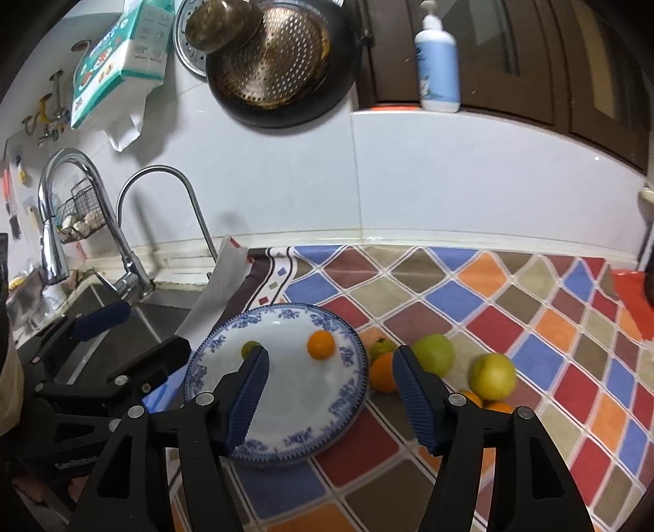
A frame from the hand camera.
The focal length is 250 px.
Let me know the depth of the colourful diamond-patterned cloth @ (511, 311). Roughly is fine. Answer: Somewhere near 295 mm.
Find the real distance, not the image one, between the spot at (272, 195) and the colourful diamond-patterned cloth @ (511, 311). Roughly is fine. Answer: About 417 mm.
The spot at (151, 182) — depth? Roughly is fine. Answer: It's roughly 413 mm from the lens.
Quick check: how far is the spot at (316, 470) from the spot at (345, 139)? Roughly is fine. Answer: ~400 mm
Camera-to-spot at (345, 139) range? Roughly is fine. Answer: 320 mm, roughly.
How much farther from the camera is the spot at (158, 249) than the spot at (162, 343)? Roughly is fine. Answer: The spot at (158, 249) sits 419 mm further back.
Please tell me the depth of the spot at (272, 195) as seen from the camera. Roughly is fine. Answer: Its depth is about 397 mm.
